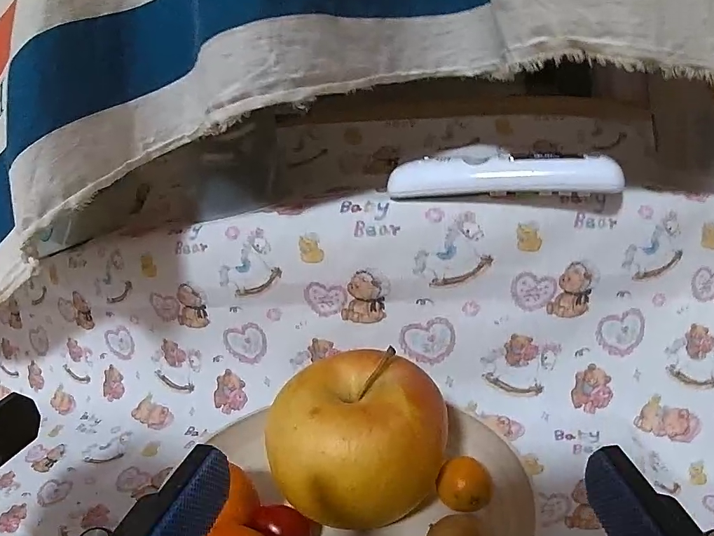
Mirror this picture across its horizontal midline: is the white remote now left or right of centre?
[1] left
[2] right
2
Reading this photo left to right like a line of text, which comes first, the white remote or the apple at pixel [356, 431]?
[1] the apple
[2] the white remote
1
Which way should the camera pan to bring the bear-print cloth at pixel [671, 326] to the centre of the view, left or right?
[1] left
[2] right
2
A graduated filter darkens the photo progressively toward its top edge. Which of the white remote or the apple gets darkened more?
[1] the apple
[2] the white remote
2
